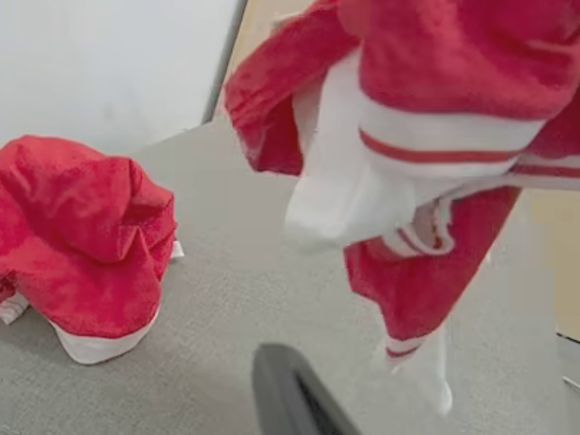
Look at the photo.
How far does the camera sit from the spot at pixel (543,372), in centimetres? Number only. 62.3
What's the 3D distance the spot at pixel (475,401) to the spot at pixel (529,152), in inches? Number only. 12.7
